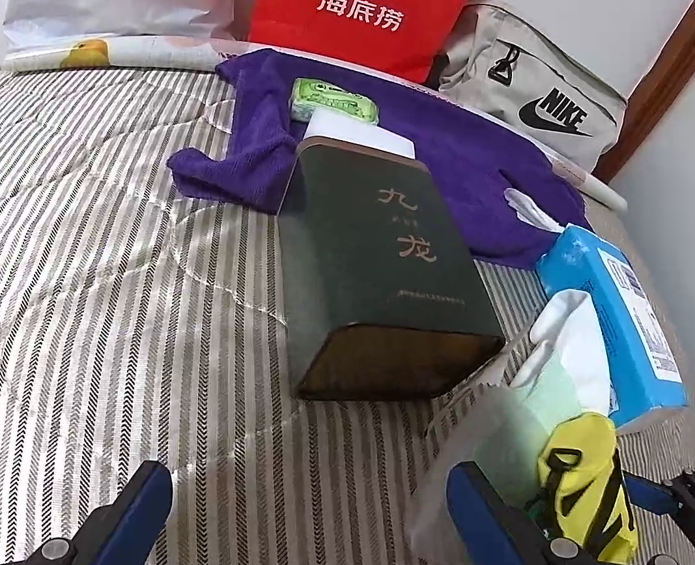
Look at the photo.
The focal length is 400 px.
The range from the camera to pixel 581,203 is 400mm.
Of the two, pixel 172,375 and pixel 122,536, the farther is pixel 172,375.
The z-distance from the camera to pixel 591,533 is 153mm.
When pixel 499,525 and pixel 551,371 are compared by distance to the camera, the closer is pixel 499,525.
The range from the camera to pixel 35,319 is 147mm.
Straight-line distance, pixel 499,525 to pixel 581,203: 429mm.
